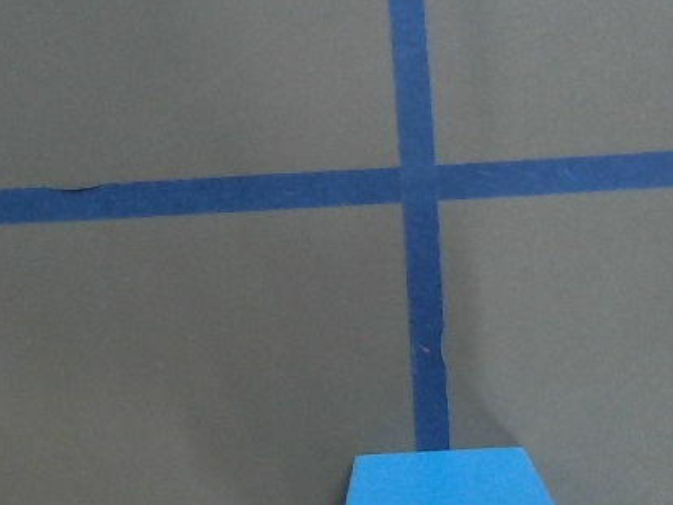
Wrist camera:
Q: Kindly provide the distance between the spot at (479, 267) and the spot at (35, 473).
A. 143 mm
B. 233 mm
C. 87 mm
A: A
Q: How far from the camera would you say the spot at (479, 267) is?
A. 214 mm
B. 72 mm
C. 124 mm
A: A
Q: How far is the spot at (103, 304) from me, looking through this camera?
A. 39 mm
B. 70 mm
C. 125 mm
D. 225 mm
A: D
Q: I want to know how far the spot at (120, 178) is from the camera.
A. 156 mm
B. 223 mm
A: B
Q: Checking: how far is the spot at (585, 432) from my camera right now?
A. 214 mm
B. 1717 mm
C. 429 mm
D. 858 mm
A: A
